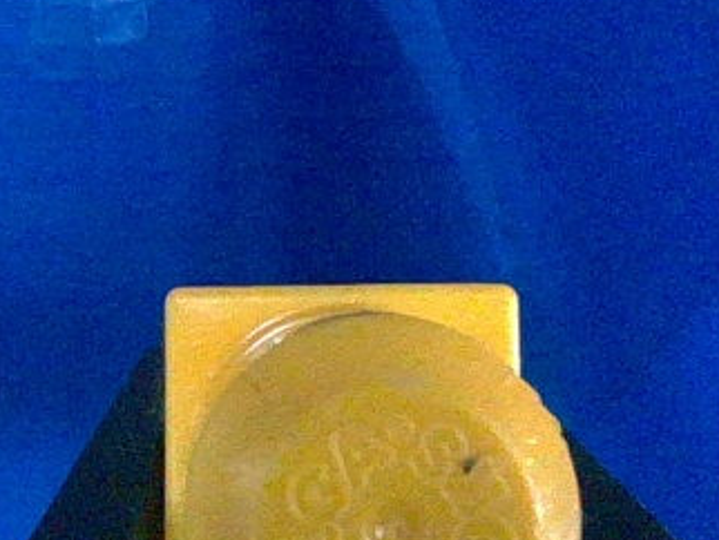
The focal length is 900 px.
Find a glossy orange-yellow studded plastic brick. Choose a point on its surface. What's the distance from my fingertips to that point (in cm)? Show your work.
Where the fingertips would meet: at (312, 387), depth ≈ 10.0 cm
Glossy orange-yellow studded plastic brick: at (356, 485), depth ≈ 6.3 cm
Forward = object depth - fingertip depth = 6.3 - 10.0 = -3.7 cm
Right of the fingertips ≈ 0.0 cm
Down from the fingertips ≈ -0.2 cm
Straight-line distance = sqrt(forward^2 + right^2 + down^2) = sqrt((-3.7)^2 + 0.0^2 + (-0.2)^2) = 3.7 cm
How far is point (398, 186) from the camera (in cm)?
40.0
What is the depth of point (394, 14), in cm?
46.7
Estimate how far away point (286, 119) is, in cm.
42.6
